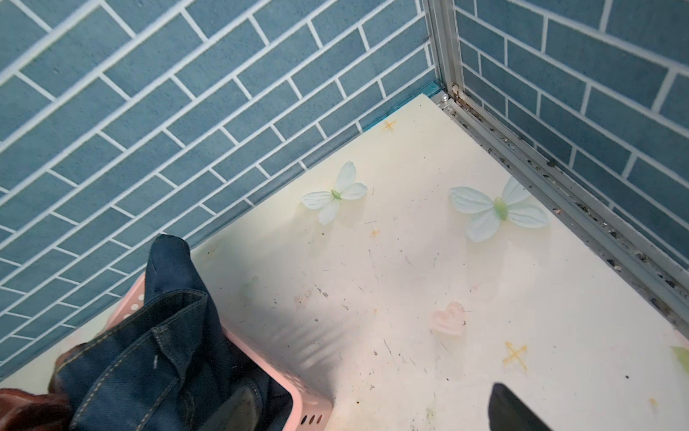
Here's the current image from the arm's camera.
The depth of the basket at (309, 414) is 25.8 cm.
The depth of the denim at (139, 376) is 22.6 cm.
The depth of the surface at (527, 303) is 26.9 cm.
